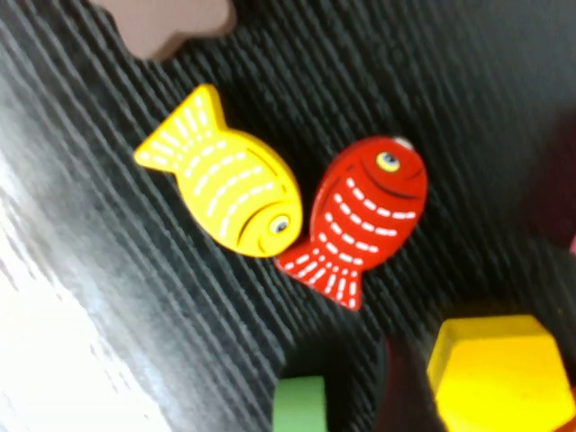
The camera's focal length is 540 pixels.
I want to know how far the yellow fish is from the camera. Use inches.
About 4.9 in.
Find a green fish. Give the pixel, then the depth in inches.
Not found.
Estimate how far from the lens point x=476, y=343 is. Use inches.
About 5.1 in.
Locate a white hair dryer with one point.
Not visible.
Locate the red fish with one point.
x=360, y=217
